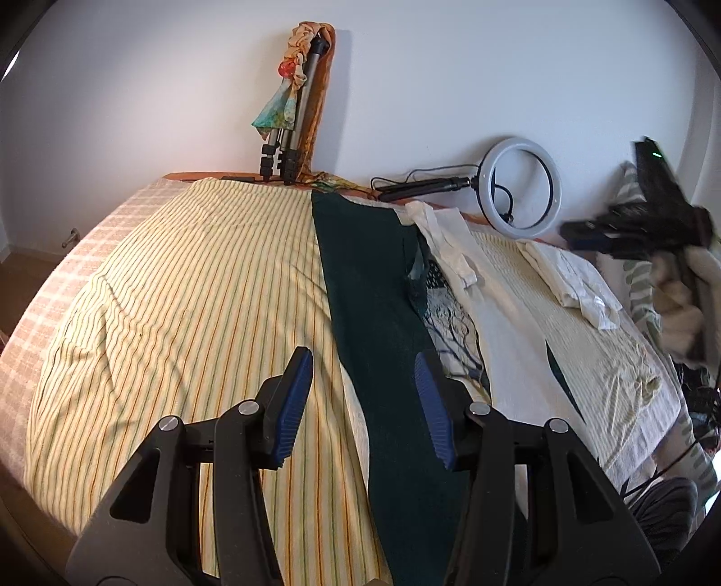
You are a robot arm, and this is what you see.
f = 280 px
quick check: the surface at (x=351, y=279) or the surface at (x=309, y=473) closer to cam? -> The nearer one is the surface at (x=309, y=473).
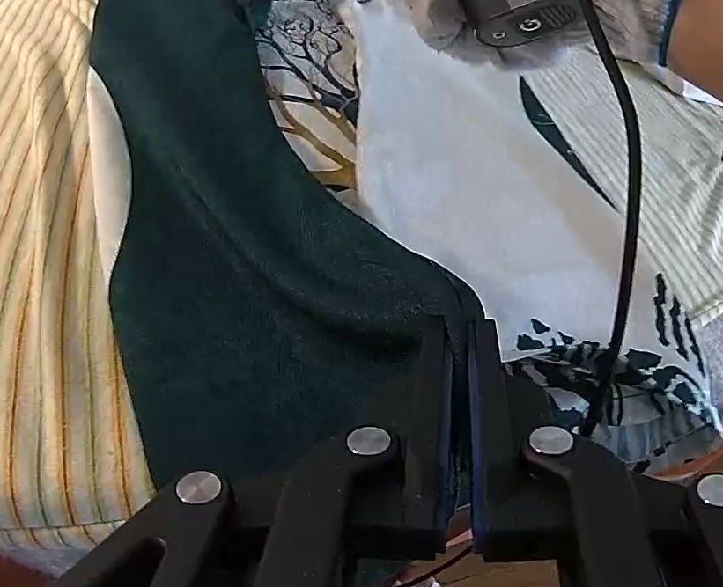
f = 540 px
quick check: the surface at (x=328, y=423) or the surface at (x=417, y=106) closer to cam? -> The nearer one is the surface at (x=328, y=423).
